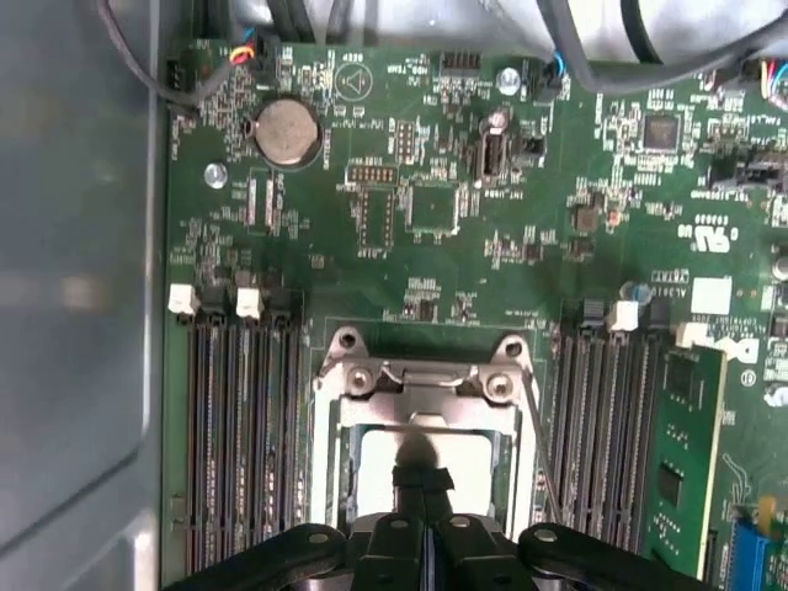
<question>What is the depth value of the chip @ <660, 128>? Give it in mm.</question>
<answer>163 mm.</answer>
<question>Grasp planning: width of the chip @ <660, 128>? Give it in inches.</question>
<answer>Somewhere near 0.5 in.</answer>
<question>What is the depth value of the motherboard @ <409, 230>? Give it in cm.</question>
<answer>Estimated at 16.6 cm.</answer>
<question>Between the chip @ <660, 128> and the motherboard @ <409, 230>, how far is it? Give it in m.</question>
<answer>Estimated: 0.092 m.</answer>
